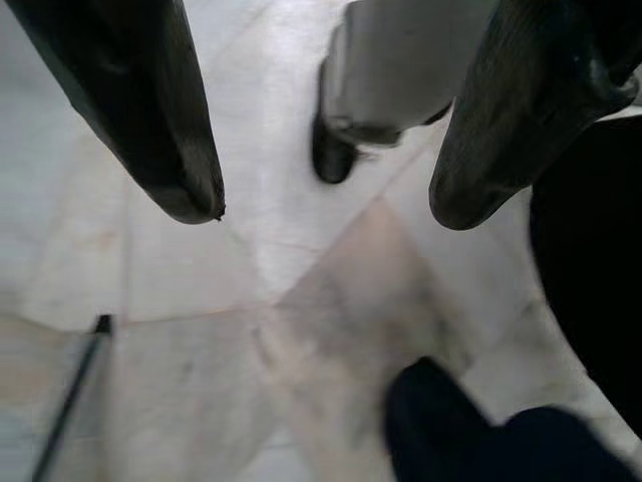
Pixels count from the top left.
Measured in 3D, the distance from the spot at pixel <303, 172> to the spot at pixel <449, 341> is 36.2 cm.
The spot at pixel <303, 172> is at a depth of 61.7 cm.
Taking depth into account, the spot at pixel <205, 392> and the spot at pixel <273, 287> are 19.4 cm apart.
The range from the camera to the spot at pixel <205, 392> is 62.1 cm.
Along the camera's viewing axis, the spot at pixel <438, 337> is 65.2 cm out.
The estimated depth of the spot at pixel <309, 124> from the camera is 61.3 cm.
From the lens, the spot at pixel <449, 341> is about 65.5 cm away.
